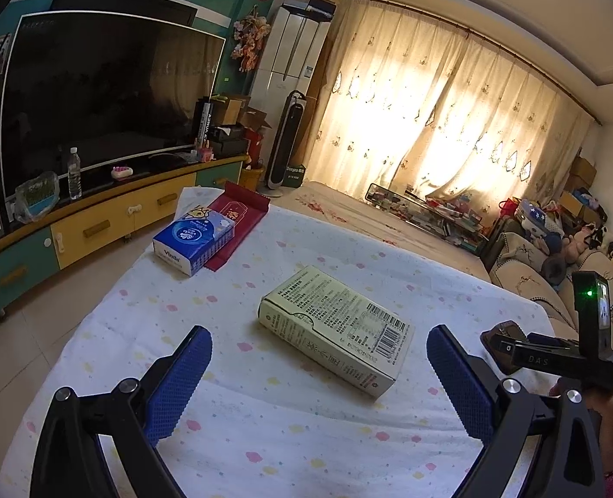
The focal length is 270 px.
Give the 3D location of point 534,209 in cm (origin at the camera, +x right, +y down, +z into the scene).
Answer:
(193.5, -36.1, 162.5)

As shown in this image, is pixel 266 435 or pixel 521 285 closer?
pixel 266 435

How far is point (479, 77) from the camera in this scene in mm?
1805

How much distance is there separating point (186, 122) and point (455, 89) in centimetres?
244.3

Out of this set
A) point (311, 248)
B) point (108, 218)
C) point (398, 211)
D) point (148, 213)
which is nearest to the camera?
point (311, 248)

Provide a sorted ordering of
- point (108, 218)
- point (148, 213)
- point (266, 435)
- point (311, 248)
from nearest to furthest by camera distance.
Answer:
point (266, 435), point (311, 248), point (108, 218), point (148, 213)

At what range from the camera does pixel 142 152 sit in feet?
4.441

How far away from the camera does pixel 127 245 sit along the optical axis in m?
1.267

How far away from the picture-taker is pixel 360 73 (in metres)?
2.259

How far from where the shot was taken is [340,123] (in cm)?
255.1

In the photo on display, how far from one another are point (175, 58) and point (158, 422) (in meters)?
1.862

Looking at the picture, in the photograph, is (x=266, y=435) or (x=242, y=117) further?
(x=242, y=117)

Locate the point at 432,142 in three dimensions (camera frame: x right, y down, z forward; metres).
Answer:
(1.256, -1.091, 2.317)

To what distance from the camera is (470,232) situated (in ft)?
7.215

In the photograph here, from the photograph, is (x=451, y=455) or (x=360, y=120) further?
(x=360, y=120)

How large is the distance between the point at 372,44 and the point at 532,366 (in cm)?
294.8

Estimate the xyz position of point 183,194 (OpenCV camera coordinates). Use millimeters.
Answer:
(-185, -83, 365)

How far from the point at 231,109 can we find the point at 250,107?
0.494 meters

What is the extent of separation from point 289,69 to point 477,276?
7.924 feet

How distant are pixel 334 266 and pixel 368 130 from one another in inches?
101.67

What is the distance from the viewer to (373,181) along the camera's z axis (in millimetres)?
2673

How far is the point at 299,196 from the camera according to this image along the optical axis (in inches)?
82.36

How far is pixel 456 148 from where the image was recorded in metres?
2.233
